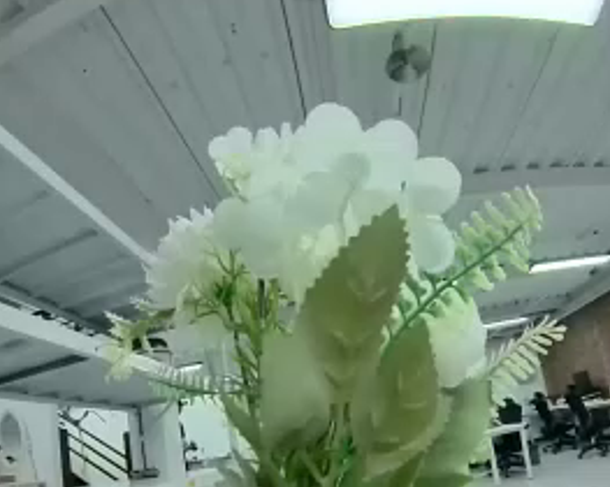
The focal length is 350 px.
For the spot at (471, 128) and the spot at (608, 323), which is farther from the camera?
Of the spot at (471, 128) and the spot at (608, 323), the more distant from the viewpoint is the spot at (608, 323).
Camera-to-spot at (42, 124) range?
The distance from the camera to the spot at (42, 124) comes out to 1.82 metres.
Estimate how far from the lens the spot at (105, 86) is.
The image puts the spot at (105, 86) at a depth of 1.79 metres.
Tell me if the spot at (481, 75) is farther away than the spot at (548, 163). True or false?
False.
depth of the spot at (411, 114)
The spot at (411, 114) lies at roughly 2.36 metres from the camera.
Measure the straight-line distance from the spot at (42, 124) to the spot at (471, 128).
The distance from the spot at (42, 124) to the spot at (471, 128) is 2.69 metres.
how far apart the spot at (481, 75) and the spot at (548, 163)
The vector from the spot at (481, 75) to the spot at (548, 163) has a length of 1.28 metres.
